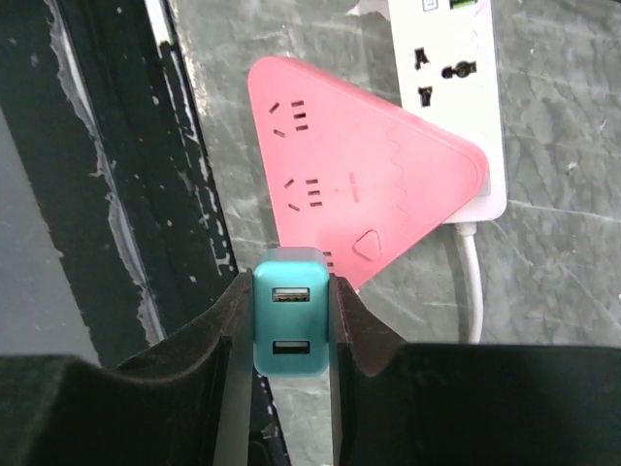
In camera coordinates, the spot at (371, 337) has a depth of nine centimetres.
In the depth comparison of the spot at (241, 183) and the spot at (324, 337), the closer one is the spot at (324, 337).
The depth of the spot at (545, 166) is twenty-six centimetres.
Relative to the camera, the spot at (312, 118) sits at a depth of twenty-two centimetres.
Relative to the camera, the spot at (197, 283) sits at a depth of twenty-nine centimetres.
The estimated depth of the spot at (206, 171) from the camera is twenty-seven centimetres.
